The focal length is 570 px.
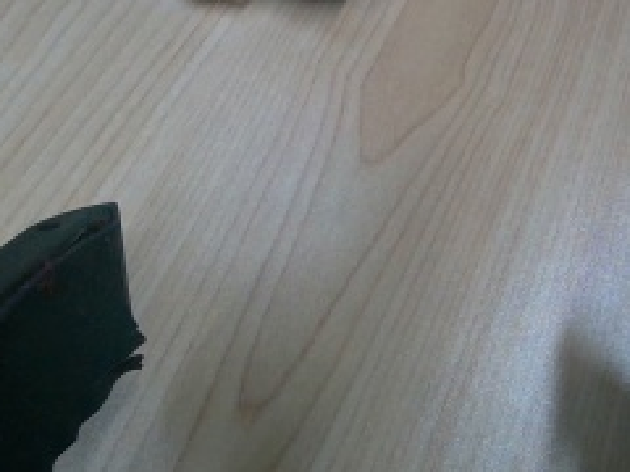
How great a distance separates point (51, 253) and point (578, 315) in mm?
92

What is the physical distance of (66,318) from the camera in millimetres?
75

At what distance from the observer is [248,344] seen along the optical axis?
0.111 metres

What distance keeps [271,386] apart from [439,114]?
0.239ft

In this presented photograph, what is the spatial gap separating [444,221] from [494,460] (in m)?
0.047

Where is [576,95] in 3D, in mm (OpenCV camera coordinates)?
(63, -34, 132)

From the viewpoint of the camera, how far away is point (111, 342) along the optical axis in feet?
0.283

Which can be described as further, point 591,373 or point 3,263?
point 591,373

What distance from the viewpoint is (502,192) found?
0.399 ft

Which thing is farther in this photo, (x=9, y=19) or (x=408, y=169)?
(x=9, y=19)

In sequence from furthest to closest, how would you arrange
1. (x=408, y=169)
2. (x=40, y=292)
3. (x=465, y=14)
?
(x=465, y=14) > (x=408, y=169) > (x=40, y=292)

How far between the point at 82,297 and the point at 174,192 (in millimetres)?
53

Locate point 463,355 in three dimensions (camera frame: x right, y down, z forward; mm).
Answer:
(28, 22, 106)

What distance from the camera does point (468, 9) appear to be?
148mm

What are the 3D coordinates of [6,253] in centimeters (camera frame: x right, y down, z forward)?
(-3.9, 0.2, 7.4)

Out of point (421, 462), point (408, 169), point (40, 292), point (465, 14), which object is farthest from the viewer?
point (465, 14)

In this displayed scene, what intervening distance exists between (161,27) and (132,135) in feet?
0.119

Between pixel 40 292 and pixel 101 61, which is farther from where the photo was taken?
pixel 101 61

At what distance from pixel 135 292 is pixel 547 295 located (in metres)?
0.082

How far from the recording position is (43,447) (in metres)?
0.072

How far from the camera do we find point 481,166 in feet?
0.410

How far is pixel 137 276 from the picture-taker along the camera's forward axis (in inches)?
4.71

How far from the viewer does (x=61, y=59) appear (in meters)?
0.151
